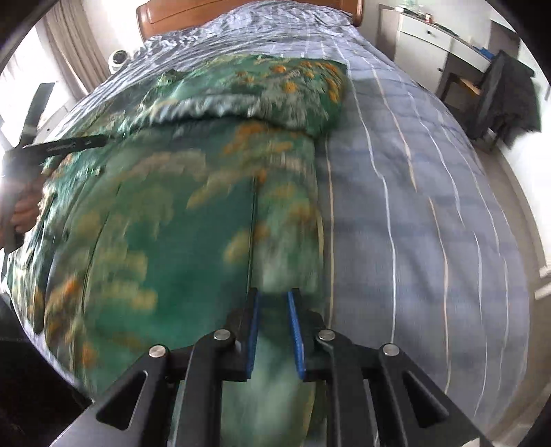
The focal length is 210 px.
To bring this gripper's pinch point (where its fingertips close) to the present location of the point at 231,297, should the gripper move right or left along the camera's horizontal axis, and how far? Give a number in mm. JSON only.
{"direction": "left", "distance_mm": 24}

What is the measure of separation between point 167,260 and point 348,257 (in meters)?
0.128

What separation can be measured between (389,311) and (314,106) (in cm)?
21.1

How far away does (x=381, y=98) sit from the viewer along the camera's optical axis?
24.3 cm

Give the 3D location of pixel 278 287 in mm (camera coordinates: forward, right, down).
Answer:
(118, 4, 29)

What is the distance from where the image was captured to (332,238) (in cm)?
15.4

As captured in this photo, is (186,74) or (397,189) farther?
(186,74)

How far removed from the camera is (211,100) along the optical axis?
0.205 meters

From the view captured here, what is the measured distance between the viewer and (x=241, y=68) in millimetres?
245

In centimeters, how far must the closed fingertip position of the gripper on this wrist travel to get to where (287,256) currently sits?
2.6

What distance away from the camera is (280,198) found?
14.6cm

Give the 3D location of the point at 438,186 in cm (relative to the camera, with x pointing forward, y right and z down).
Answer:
(16.5, 17.3, -5.2)

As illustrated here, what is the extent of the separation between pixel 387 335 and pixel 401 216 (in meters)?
0.100

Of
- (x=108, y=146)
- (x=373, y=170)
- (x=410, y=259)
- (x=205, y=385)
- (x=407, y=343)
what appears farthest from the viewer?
(x=108, y=146)

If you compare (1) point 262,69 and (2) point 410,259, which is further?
(1) point 262,69

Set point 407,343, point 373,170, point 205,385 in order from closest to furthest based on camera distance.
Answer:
1. point 205,385
2. point 407,343
3. point 373,170

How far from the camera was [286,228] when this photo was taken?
0.133 metres

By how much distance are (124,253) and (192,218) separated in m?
0.064

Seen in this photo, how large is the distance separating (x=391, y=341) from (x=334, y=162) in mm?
165

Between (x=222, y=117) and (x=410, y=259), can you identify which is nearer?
(x=410, y=259)

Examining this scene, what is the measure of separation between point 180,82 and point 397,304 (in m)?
0.454

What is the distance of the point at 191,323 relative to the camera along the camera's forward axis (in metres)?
0.111

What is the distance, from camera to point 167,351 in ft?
0.201

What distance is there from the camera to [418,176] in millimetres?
173

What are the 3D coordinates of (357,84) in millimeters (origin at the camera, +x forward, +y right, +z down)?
(269, 147, -261)

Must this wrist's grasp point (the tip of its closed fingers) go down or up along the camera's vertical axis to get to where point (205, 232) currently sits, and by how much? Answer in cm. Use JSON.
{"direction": "up", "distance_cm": 3.9}

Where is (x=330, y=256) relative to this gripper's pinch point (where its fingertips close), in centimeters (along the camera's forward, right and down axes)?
(1.9, 4.1, -2.2)
